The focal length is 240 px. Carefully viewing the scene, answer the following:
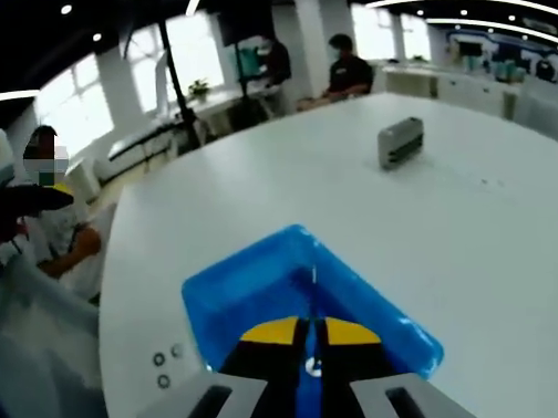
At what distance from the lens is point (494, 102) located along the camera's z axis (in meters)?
1.27

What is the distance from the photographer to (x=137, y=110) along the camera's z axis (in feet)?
10.49

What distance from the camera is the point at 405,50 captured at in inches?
161.93

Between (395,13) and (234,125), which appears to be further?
(395,13)

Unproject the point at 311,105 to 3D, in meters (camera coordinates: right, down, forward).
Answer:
(0.280, -0.947, 1.983)

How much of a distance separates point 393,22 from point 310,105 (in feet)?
14.50

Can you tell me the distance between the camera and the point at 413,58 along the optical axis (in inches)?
139.09

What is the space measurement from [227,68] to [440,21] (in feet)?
18.29

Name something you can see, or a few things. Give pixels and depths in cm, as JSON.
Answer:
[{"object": "white table", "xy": [450, 221], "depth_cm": 23.4}, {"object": "blue container", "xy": [251, 293], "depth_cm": 21.7}]

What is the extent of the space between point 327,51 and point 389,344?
393.4 cm

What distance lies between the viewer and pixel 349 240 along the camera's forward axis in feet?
0.84

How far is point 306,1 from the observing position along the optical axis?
2.73 metres

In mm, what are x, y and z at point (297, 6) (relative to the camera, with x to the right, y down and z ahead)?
(178, -3553, 2961)

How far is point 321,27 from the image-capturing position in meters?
2.81

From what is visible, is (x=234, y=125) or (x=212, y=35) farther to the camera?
(x=212, y=35)

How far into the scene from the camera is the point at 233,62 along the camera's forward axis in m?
1.67

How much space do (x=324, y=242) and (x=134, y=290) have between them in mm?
258

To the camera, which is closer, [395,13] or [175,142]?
[175,142]
